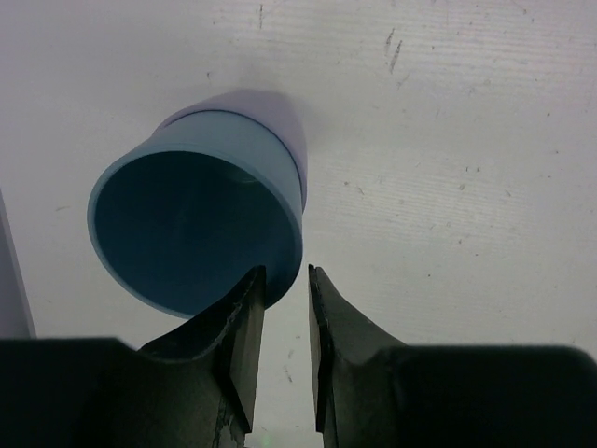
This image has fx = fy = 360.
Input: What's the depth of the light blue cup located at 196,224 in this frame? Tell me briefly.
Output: The light blue cup located at 196,224 has a depth from the camera of 18.5 centimeters.
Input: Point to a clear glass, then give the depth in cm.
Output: This image doesn't seem to have a clear glass in it.
